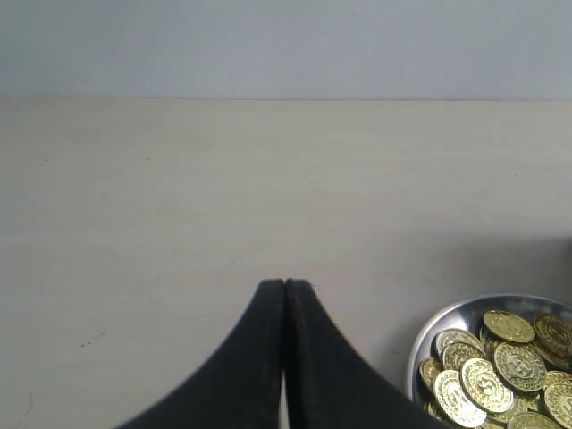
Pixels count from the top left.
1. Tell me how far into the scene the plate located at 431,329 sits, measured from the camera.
Its depth is about 30.8 cm.
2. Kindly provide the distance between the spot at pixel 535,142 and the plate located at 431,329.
My estimate is 38.6 cm.
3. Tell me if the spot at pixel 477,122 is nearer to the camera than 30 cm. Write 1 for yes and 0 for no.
0
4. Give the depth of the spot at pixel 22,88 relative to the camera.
Approximately 64.4 cm.
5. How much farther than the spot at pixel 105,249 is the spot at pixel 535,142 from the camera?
Looks like 19.1 cm.
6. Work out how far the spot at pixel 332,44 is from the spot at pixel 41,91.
Estimated: 42.7 cm.
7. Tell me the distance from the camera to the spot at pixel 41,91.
Its depth is about 64.8 cm.
